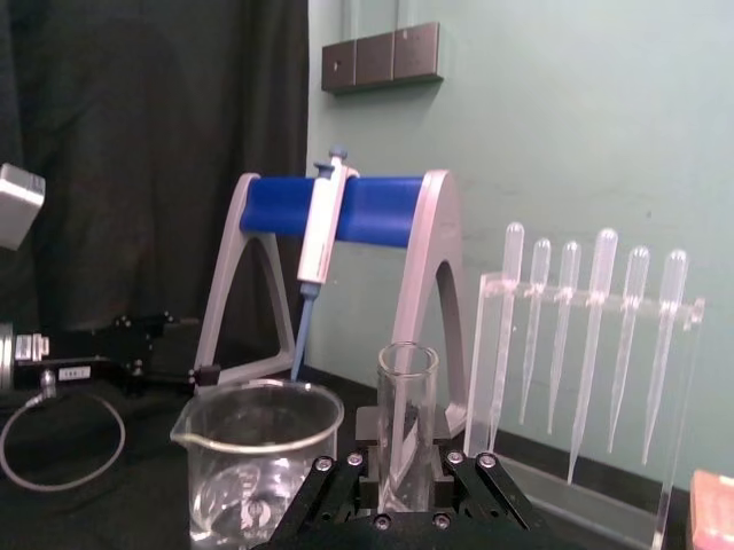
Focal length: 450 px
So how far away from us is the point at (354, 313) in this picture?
38.9 inches
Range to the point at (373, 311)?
37.8 inches
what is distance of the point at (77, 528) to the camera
12.7 inches
